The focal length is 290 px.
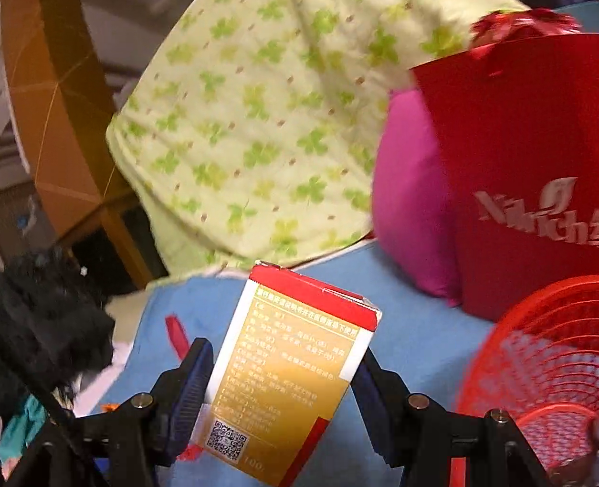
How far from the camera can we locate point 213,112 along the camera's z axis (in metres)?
0.97

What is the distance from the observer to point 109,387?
1.738 ft

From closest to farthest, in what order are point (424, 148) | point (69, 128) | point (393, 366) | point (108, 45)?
1. point (393, 366)
2. point (424, 148)
3. point (69, 128)
4. point (108, 45)

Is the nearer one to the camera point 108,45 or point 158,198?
point 158,198

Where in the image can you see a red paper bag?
(558, 168)

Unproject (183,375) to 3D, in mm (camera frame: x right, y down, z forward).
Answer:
(-38, 44, 84)

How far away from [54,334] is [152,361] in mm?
281

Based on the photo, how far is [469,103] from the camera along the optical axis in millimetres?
204

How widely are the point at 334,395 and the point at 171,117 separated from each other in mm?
1182

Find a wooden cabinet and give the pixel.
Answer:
(47, 87)

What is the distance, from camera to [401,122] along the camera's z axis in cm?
52.3

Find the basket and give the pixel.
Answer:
(572, 359)

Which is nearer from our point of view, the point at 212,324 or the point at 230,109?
the point at 212,324

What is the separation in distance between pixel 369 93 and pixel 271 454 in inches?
31.91

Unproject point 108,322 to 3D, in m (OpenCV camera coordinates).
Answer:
(-0.591, 0.239, 0.735)

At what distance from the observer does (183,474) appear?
264 millimetres

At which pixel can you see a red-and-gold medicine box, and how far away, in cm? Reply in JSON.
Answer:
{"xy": [286, 378], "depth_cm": 8.9}

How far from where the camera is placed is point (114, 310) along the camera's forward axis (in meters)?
0.87

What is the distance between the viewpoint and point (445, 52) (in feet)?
1.46

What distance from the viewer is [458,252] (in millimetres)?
327

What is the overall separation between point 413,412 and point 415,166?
1.384 feet
